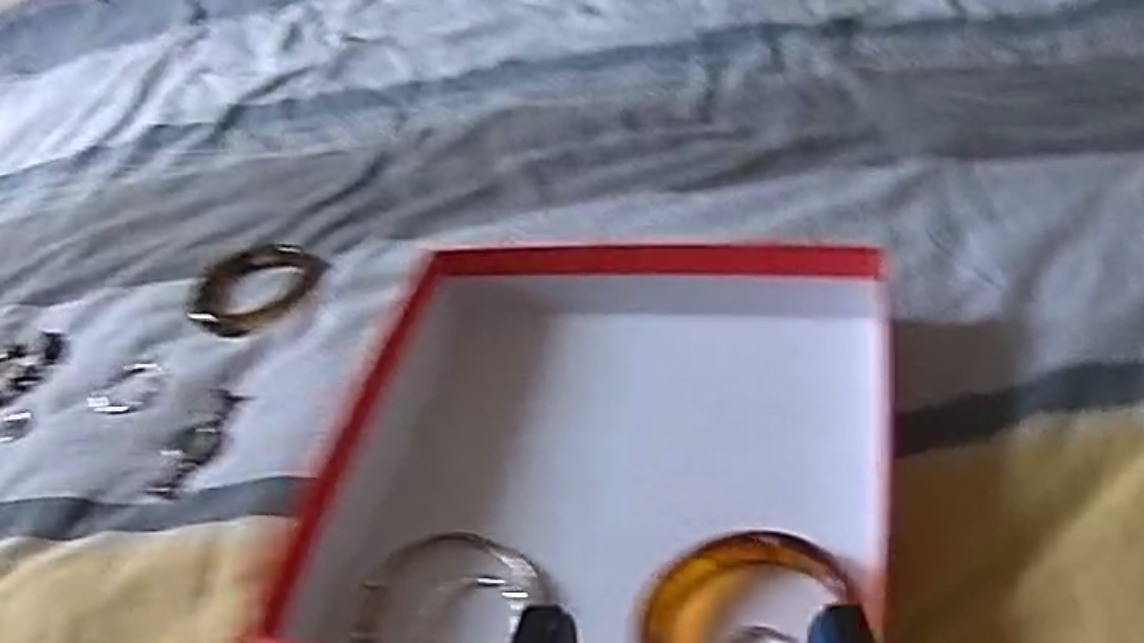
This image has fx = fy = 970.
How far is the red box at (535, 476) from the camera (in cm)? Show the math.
Actual size ≈ 21.6 cm
Opposite edges: (323, 462), (887, 501)
Size in pixels = √((887 - 323)² + (501 - 462)²) = 565 px
Depth = focal length · actual size / size in pixels = 970 · 21.6 / 565 = 37.1 cm
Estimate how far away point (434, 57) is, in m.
0.758
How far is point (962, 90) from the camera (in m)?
0.595
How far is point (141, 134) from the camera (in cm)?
72.2
